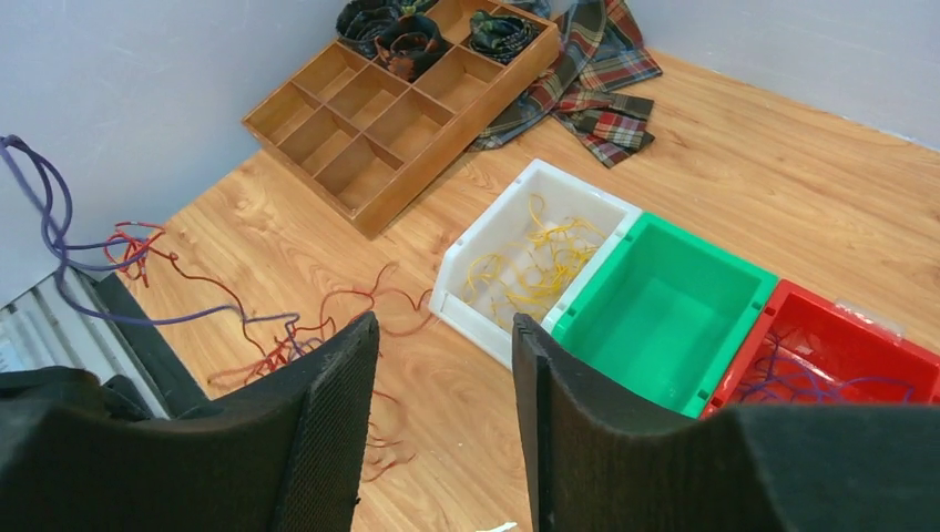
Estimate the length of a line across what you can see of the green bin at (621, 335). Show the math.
Physical size ≈ 12.0 cm
Opposite edges: (597, 270), (735, 352)
Apparent size = √((735 − 597)² + (352 − 270)²) = 161 px
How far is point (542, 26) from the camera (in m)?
0.59
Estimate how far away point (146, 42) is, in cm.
54.4
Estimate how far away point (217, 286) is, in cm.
55.6
